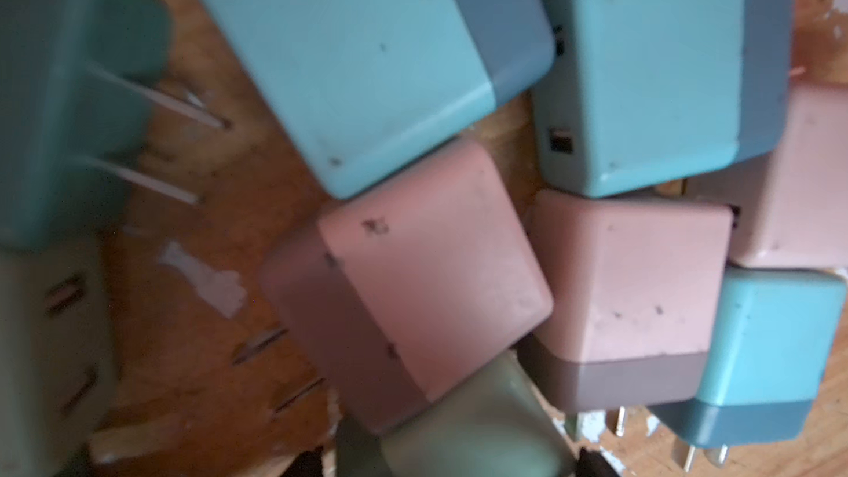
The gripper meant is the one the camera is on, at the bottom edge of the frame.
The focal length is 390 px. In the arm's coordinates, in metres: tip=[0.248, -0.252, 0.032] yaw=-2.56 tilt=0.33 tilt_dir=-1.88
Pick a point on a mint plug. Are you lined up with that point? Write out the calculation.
Mint plug: pixel (471, 436)
Going straight down, the gripper lands at: (444, 469)
Gap right in the image: about 0.002 m
Gap up in the image: about 0.018 m
Image right, in the arm's axes = (cos(yaw), sin(yaw)) = (cos(-2.56), sin(-2.56)) = (-0.836, -0.549)
Image up, in the arm's axes = (-sin(yaw), cos(yaw)) = (0.549, -0.836)
Move = gap right * image right + gap up * image up = 0.002 * (-0.836, -0.549) + 0.018 * (0.549, -0.836) = (0.008, -0.016) m
Goal = tip + move = (0.248, -0.252) + (0.008, -0.016) = (0.256, -0.268) m
Distance to move = sqrt(0.008^2 + (-0.016)^2) = 0.018 m
Lined up (within 0.02 m)? 0.018 < 0.02, so yes
